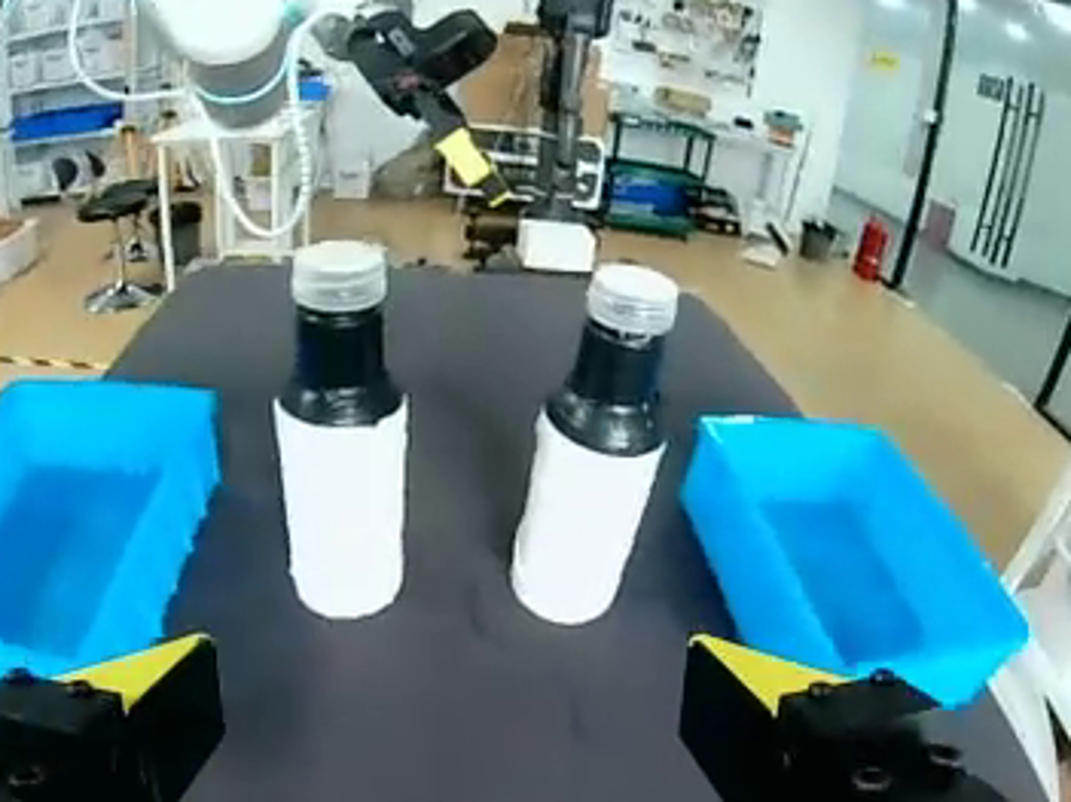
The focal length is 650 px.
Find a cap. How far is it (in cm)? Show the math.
Pixel: (343, 272)
Edge pixels: (294, 277), (385, 277)
Size in pixels = 385 − 294 = 91 px
True size ≈ 3.8 cm
Depth = focal length × true size / size in pixels = 650 × 3.8 / 91 = 27.1 cm
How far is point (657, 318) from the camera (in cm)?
27.1
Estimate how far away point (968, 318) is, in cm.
315.7
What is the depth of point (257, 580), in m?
0.358
